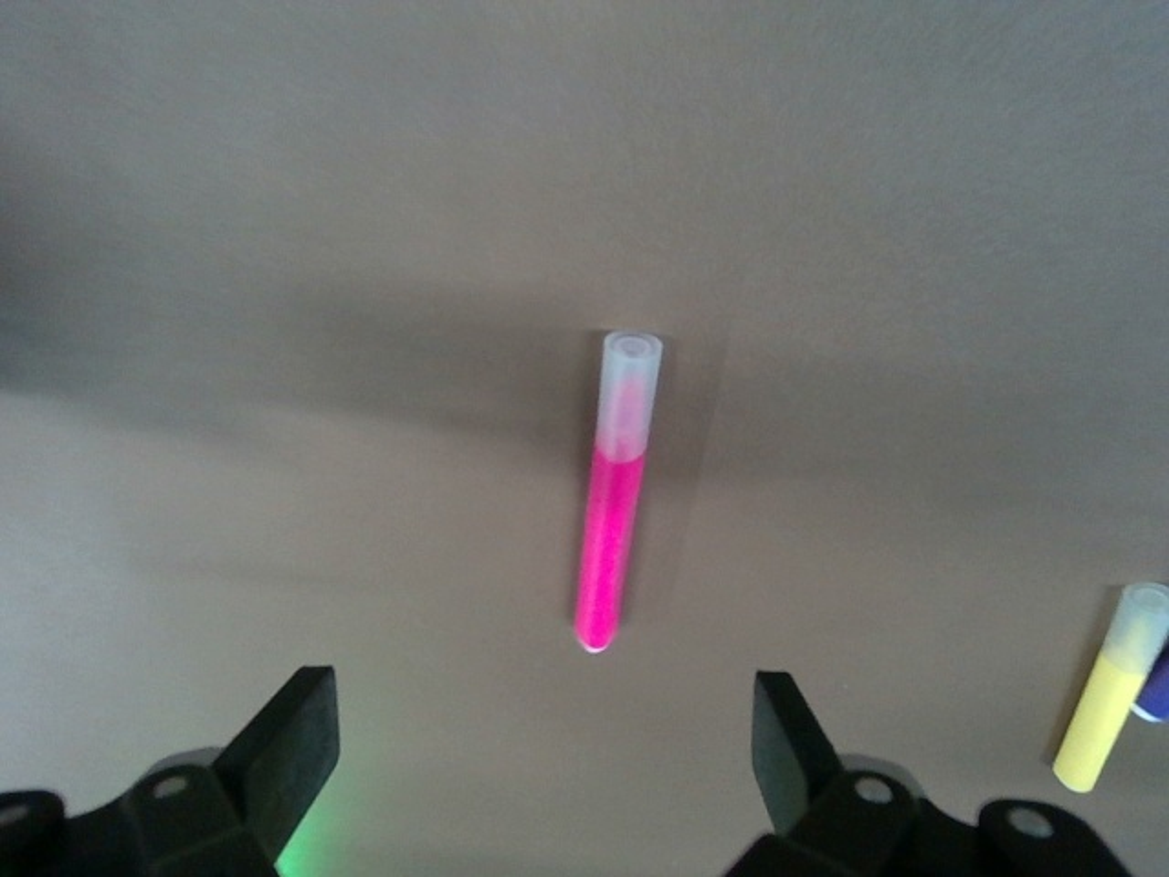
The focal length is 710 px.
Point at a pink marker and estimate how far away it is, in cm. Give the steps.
Position in the image: (612, 523)
Opposite edges: (589, 489), (640, 496)
Size in the image = √((640 - 589)² + (496 - 489)²) = 51 px
Actual size ≈ 1.6 cm
Distance from the camera = focal length × actual size / size in the image = 710 × 1.6 / 51 = 22.3 cm
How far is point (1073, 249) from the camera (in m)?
0.166
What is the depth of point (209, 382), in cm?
20.8
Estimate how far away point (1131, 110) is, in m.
0.146
